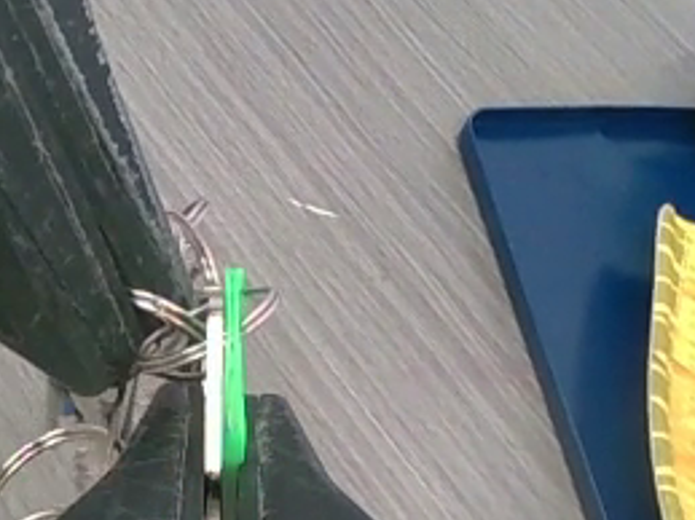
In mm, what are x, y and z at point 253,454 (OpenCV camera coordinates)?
(-10, 21, 113)

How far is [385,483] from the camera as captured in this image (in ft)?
1.419

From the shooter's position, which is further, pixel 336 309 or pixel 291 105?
pixel 291 105

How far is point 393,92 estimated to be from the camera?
1.813 ft

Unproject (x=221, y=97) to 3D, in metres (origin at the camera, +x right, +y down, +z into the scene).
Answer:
(-0.063, -0.080, 0.516)

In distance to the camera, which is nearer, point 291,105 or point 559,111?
point 291,105

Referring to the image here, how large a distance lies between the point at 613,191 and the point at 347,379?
19.5 cm

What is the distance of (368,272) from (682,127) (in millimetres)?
218

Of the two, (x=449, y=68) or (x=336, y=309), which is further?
(x=449, y=68)

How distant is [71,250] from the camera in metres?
0.115

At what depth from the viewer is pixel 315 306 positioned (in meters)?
0.468

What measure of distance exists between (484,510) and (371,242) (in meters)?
0.134

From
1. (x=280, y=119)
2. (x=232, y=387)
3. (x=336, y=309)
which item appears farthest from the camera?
(x=280, y=119)

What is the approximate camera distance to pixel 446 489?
44.0 centimetres

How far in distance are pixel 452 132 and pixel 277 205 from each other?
112 millimetres

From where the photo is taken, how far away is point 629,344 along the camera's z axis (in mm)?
508

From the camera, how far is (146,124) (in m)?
0.493

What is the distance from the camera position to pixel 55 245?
114 millimetres

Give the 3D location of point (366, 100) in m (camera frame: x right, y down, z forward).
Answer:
(0.009, -0.082, 0.545)

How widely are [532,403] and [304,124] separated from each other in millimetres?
174

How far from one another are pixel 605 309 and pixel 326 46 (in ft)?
0.641

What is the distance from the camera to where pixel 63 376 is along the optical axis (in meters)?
0.131

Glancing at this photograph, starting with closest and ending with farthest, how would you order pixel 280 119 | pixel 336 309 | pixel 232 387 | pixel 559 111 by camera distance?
pixel 232 387
pixel 336 309
pixel 280 119
pixel 559 111
